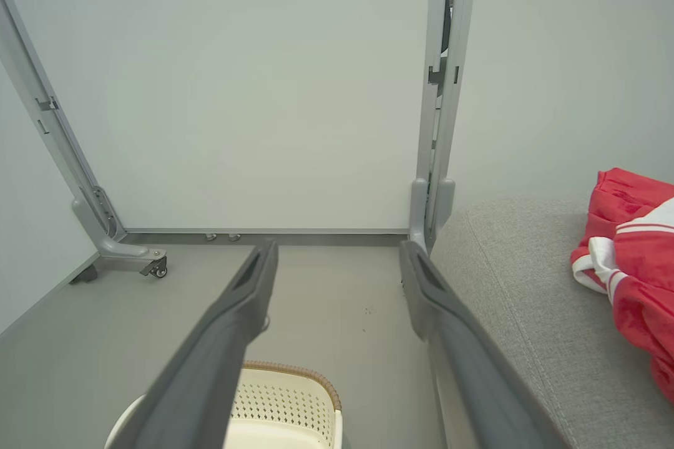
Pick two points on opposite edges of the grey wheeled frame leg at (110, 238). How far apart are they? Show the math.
Actual span ~ 27.5 cm
Edge pixels: (79, 220), (166, 272)
Span in pixels = sqrt((166 - 79)**2 + (272 - 220)**2) = 101 px
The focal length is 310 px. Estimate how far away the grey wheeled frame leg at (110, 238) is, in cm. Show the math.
Depth = focal length * actual span / span in pixels = 310 * 27.5 / 101 = 84.4 cm
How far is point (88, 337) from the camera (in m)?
0.750
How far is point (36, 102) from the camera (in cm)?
72.0
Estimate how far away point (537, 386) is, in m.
0.252
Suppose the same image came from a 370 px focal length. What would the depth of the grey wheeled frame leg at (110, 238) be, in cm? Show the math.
Depth = focal length * actual span / span in pixels = 370 * 27.5 / 101 = 100.7 cm
